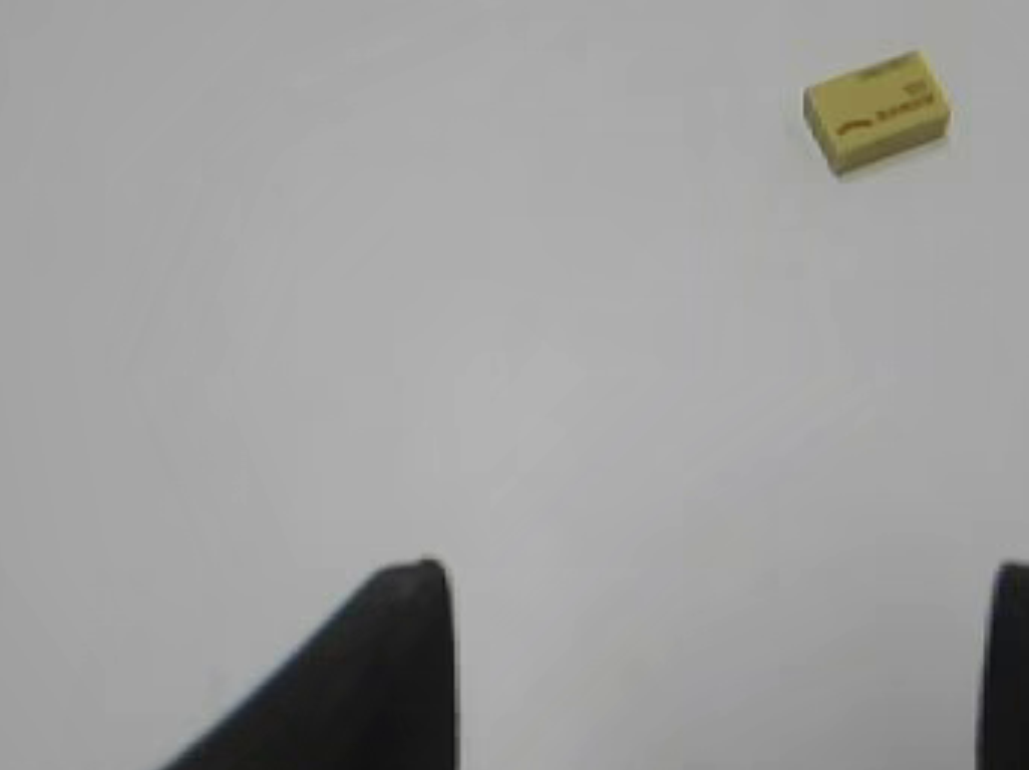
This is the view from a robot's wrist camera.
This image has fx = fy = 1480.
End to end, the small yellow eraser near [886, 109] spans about 3.4 centimeters.
